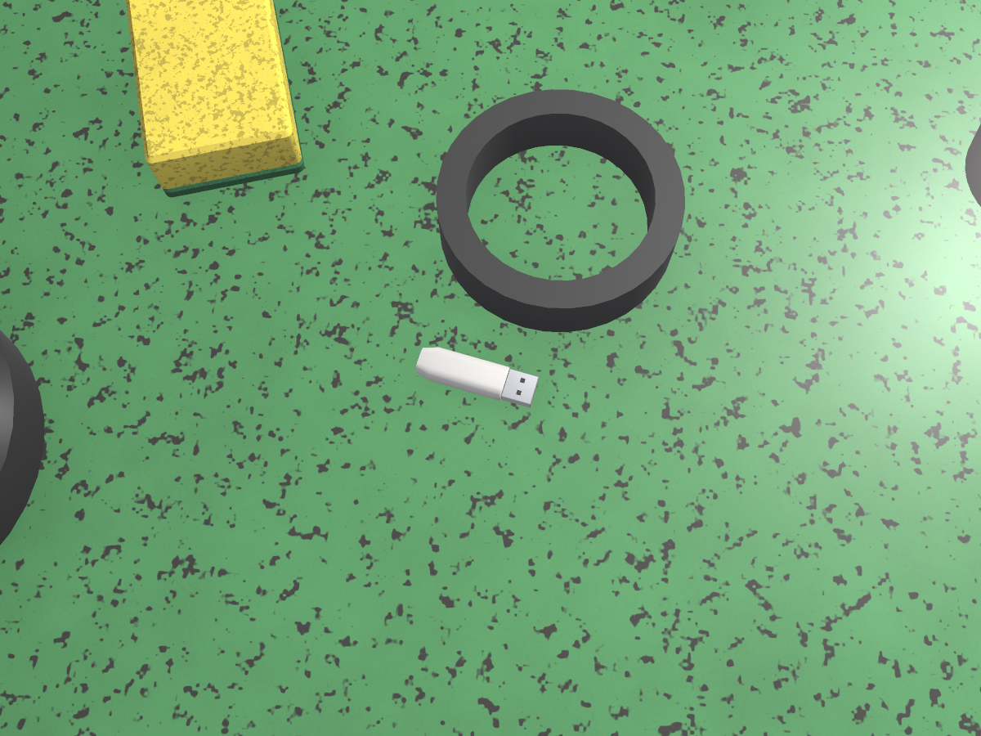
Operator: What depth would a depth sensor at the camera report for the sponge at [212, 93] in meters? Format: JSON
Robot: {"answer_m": 0.423}
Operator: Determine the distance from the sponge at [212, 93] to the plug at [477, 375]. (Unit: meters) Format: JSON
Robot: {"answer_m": 0.160}
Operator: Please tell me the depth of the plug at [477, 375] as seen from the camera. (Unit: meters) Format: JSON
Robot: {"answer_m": 0.403}
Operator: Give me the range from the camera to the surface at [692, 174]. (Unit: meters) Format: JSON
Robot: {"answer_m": 0.443}
